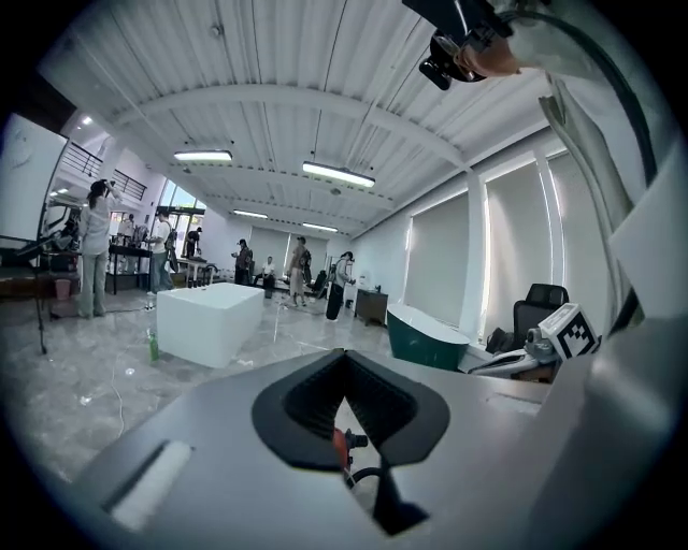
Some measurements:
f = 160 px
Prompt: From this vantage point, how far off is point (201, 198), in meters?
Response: About 3.63 m

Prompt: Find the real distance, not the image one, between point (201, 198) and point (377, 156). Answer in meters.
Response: About 4.98 m

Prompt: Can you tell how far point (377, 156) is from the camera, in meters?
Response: About 2.23 m

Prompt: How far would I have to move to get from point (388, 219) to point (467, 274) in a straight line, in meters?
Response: About 2.88 m

